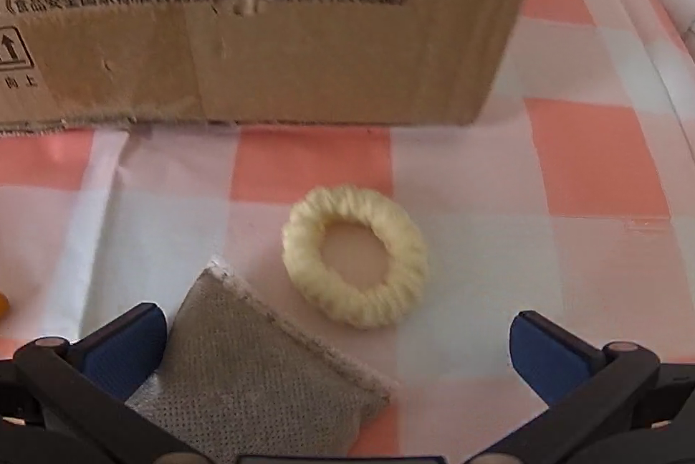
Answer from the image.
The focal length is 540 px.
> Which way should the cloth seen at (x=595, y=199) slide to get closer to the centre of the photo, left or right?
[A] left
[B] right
A
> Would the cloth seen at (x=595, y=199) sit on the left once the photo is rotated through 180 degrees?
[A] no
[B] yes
B
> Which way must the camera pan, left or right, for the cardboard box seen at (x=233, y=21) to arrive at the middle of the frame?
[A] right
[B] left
B
